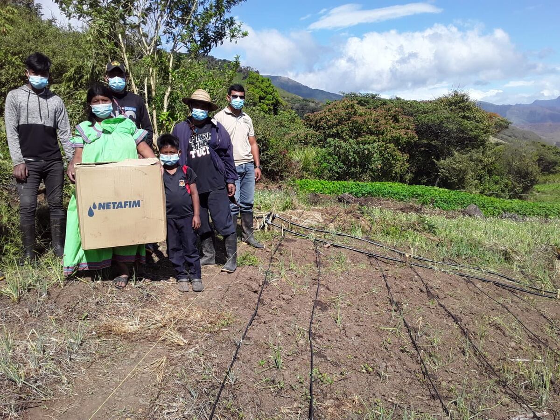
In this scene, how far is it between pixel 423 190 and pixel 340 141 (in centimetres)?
308

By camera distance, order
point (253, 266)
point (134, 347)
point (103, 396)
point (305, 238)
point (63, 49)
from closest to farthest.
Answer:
1. point (103, 396)
2. point (134, 347)
3. point (253, 266)
4. point (305, 238)
5. point (63, 49)

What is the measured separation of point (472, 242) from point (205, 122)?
4.04 meters

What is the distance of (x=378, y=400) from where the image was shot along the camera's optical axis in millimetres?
2229

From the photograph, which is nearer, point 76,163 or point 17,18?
point 76,163

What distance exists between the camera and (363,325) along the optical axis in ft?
9.86

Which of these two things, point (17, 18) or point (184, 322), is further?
point (17, 18)

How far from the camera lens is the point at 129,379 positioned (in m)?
2.19

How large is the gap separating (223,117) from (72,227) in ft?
6.04

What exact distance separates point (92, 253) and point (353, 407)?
2.18 m

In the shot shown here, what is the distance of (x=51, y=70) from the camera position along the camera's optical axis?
31.6ft

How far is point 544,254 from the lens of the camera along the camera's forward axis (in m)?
5.17

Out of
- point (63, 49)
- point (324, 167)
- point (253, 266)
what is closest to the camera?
point (253, 266)

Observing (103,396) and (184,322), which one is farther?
(184,322)

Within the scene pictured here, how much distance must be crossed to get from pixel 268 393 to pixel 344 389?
0.45 meters

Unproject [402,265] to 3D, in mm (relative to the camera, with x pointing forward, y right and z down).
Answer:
(4293, 1358, 616)

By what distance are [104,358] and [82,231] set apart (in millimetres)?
887

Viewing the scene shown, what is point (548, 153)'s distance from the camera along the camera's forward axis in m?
27.9

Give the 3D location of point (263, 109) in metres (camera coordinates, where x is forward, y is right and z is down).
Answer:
(26.64, -1.10, -6.89)

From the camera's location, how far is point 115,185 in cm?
275

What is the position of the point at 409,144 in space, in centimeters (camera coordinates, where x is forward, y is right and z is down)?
(1719, 573, -288)

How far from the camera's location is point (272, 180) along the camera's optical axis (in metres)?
11.3

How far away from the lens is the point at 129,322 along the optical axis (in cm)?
270
